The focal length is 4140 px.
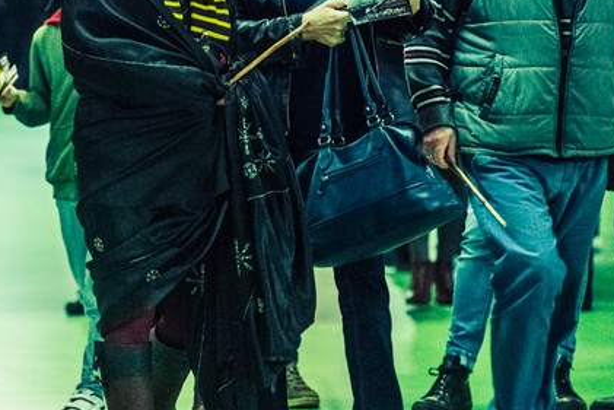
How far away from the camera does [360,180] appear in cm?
1064

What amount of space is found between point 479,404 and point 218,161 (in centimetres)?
310

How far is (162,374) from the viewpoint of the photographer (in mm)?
10910

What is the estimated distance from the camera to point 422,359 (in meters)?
14.7

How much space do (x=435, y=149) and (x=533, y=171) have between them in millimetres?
273

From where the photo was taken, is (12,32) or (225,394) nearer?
(225,394)

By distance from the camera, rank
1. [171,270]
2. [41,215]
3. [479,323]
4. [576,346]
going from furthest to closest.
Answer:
[41,215], [576,346], [479,323], [171,270]

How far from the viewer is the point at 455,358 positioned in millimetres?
12901

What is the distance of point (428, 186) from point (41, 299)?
6.92m

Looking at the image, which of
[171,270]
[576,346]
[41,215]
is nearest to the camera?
[171,270]

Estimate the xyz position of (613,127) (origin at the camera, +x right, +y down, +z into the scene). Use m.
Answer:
(0.83, -0.21, 11.24)

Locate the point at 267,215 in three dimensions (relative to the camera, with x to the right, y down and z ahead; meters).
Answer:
(-0.10, 0.03, 10.37)

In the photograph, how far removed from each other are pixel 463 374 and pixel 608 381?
1.11 meters

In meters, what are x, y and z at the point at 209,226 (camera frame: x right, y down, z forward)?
(-0.25, 0.06, 10.44)

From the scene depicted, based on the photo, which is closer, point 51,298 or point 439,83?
point 439,83

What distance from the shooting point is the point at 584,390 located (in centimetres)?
1370

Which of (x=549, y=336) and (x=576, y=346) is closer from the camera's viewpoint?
(x=549, y=336)

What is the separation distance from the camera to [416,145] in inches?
423

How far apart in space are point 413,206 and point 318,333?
17.7 feet

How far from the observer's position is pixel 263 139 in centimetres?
1042

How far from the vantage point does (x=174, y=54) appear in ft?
33.6

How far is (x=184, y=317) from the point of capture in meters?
10.8

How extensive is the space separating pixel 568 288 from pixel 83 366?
7.45 feet
